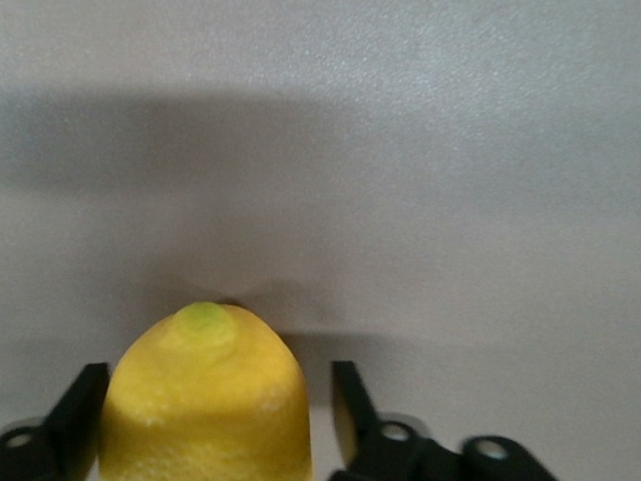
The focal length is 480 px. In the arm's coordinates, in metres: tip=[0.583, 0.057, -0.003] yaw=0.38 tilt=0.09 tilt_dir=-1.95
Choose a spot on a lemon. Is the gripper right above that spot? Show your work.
Lemon: at (205, 423)
Spot straight below the gripper: (220, 379)
Gap right in the image ≈ 0.002 m
Gap up in the image ≈ 0.013 m (measured in the arm's xy plane; from this camera angle, the point appears below the landing spot)
Image right, in the arm's axes = (cos(yaw), sin(yaw)) = (cos(0.38), sin(0.38)) = (0.929, 0.371)
Image up, in the arm's axes = (-sin(yaw), cos(yaw)) = (-0.371, 0.929)
Move = gap right × image right + gap up × image up = 0.002 × (0.929, 0.371) + 0.013 × (-0.371, 0.929) = (-0.003, 0.013) m
Target = tip + move = (0.583, 0.057) + (-0.003, 0.013) = (0.580, 0.070) m
Distance to move = √((-0.003)² + 0.013²) = 0.013 m
Lined up (within 0.02 m)? 0.013 < 0.02, so yes
